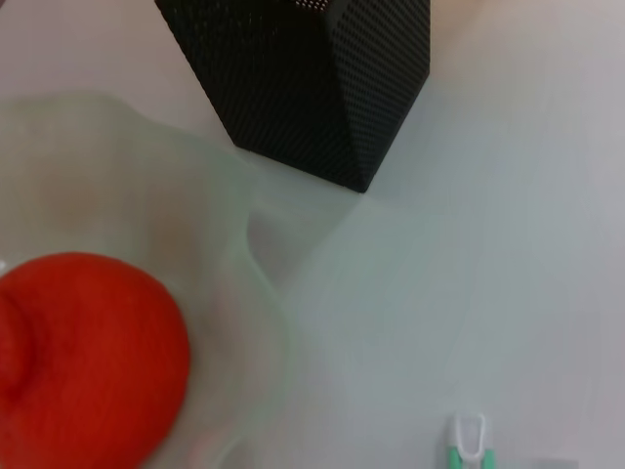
is the point at (113, 56) closer than 570 mm to the camera
Answer:
yes
is the point at (294, 256) closer than 600 mm to the camera
Answer:
yes
is the point at (349, 116) closer than 90 mm to the camera
Answer:
no
is the point at (297, 349) closer than 200 mm to the camera
Answer:
no
is the point at (221, 28) closer than 300 mm to the camera
Answer:
yes
is the point at (284, 227) closer than 200 mm to the camera
Answer:
no
